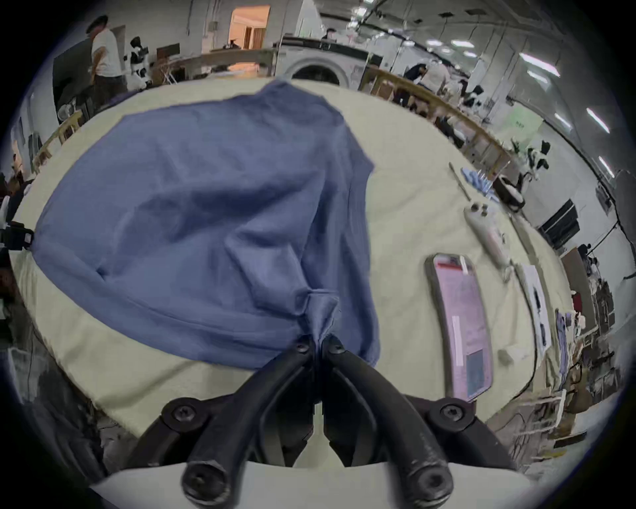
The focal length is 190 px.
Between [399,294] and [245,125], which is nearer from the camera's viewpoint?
[399,294]

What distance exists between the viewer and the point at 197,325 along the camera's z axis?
0.092 meters

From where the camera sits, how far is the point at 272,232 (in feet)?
0.431

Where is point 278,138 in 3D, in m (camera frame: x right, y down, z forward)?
(-0.055, -0.163, 0.228)

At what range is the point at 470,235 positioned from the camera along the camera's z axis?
0.756 ft

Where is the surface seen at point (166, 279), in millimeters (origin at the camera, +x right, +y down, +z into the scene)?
(-106, 17, 103)

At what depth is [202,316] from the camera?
0.095 m

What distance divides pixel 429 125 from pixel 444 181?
692 mm

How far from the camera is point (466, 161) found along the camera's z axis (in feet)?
1.672

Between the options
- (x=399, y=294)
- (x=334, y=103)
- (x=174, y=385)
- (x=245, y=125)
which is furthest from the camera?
(x=334, y=103)

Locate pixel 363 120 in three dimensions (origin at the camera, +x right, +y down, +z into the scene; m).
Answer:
(0.115, -0.338, 0.388)

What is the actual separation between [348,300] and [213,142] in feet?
0.858

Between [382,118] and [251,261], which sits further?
[382,118]

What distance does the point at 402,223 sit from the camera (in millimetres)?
197

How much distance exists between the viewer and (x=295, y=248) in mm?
132

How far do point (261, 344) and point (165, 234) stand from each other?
0.374ft

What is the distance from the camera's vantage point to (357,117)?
0.392 metres

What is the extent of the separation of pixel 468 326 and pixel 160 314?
0.857ft

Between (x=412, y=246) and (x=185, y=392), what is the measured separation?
0.767 ft

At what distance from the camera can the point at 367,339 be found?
4.45 inches

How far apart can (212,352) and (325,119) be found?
0.348 m

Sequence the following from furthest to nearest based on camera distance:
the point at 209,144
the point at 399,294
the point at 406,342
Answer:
the point at 209,144 → the point at 399,294 → the point at 406,342

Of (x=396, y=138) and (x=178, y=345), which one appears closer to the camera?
(x=178, y=345)
